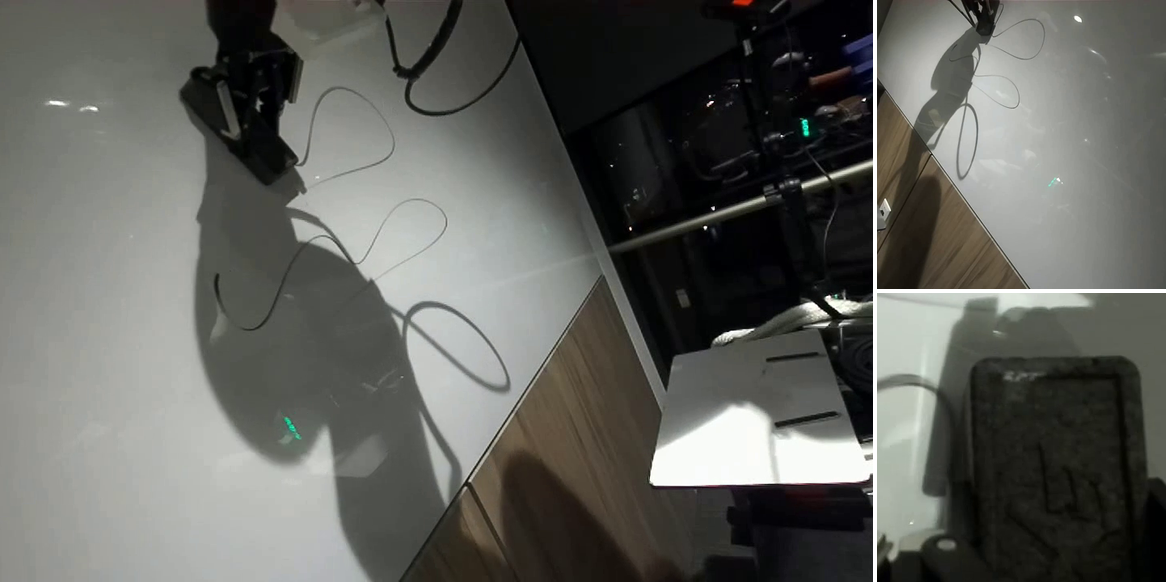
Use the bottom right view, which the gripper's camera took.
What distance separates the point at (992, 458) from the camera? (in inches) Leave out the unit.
6.0
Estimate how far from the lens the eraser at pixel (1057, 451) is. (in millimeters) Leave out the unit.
157
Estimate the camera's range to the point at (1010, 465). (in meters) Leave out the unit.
0.153
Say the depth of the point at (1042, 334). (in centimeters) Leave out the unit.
19.8
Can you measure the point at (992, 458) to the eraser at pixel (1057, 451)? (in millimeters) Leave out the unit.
19
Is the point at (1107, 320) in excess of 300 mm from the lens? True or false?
False.
